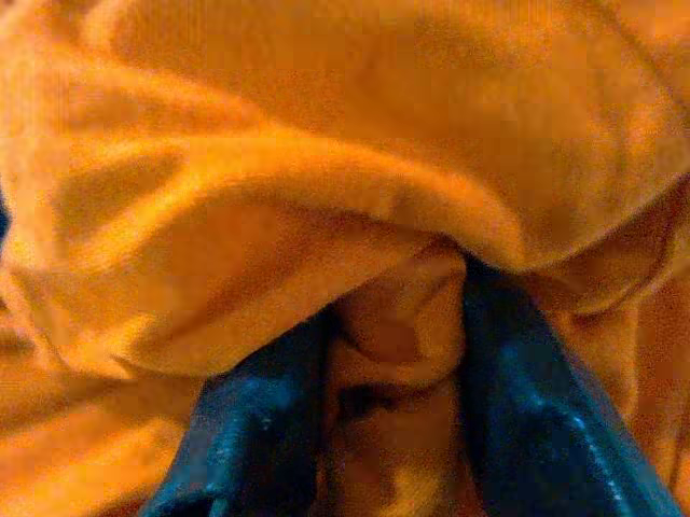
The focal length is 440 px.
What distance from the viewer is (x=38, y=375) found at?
86 mm

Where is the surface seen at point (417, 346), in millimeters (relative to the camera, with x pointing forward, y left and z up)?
(70, -12, -15)

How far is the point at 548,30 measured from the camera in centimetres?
6.3

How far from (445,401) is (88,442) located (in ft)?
0.240

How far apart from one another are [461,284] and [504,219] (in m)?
0.013

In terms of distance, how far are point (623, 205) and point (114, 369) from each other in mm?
87

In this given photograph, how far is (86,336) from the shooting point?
0.072 meters

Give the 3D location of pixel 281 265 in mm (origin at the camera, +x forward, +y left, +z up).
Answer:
(60, 9, -2)

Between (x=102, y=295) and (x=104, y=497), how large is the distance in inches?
1.85

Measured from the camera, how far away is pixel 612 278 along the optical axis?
0.079 meters

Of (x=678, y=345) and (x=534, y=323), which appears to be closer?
(x=534, y=323)

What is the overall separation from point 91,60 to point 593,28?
0.236 feet

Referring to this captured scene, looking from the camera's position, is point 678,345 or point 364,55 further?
point 678,345

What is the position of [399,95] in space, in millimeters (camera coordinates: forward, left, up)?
(60, -8, 22)

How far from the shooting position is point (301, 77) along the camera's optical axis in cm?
6.0

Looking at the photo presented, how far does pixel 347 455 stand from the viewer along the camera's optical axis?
0.239ft

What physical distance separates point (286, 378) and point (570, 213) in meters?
0.049

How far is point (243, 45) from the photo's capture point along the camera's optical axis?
0.058m

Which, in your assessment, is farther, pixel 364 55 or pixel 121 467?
pixel 121 467

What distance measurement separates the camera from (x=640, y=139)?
2.57 inches

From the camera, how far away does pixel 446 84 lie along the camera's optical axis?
0.196ft
